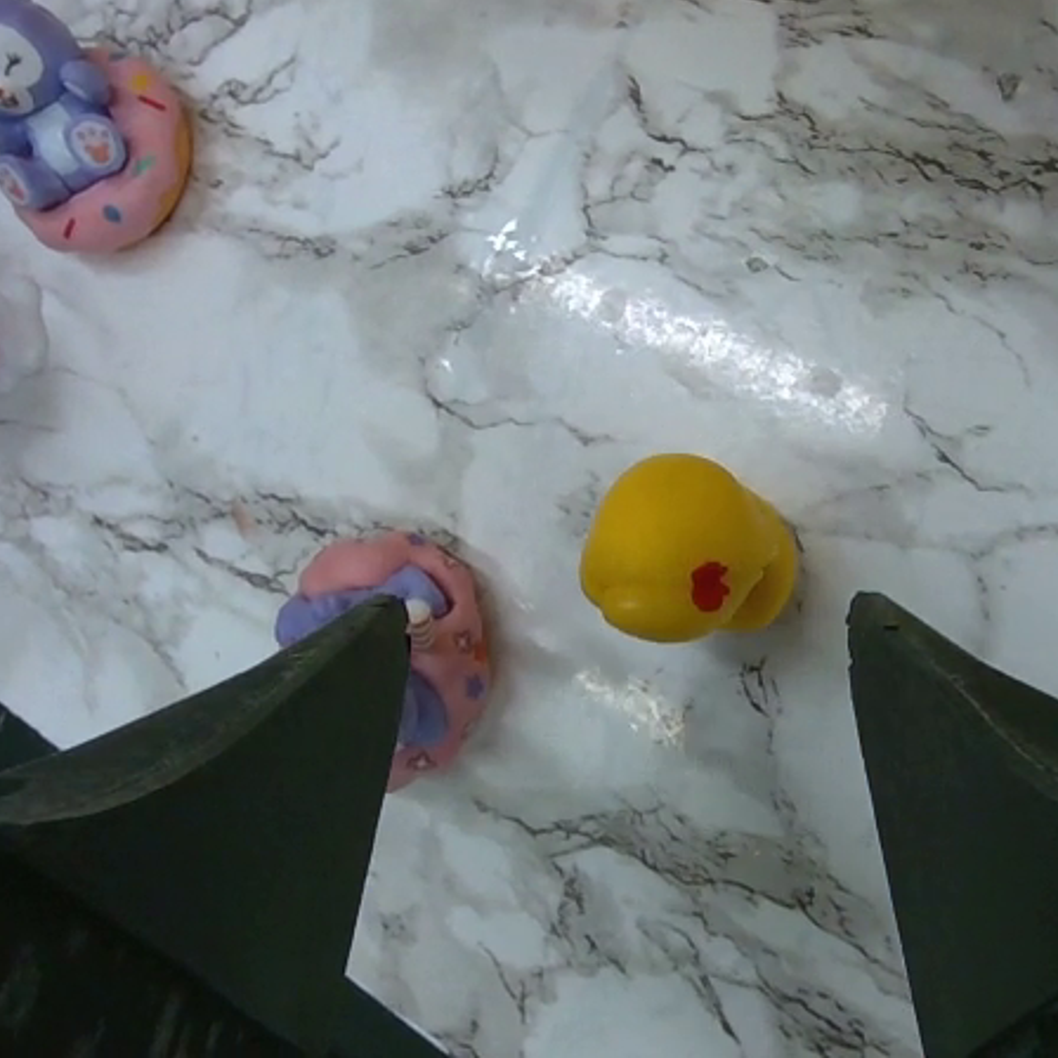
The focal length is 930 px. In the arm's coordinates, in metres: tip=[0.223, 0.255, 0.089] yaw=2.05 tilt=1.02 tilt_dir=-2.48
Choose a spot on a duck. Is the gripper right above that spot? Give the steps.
Duck: at (688, 551)
Going straight down, the gripper lands at: (666, 617)
Gap right in the image ≈ 0.004 m
Gap up in the image ≈ 0.012 m
Image right, in the arm's axes = (cos(yaw), sin(yaw)) = (cos(2.05), sin(2.05)) = (-0.461, 0.887)
Image up, in the arm's axes = (-sin(yaw), cos(yaw)) = (-0.887, -0.461)
Move = gap right × image right + gap up × image up = 0.004 × (-0.461, 0.887) + 0.012 × (-0.887, -0.461) = (-0.012, -0.002) m
Target = tip + move = (0.223, 0.255) + (-0.012, -0.002) = (0.211, 0.253) m
Distance to move = √((-0.012)² + (-0.002)²) = 0.012 m
Lined up (within 0.02 m)? 0.012 < 0.02, so yes
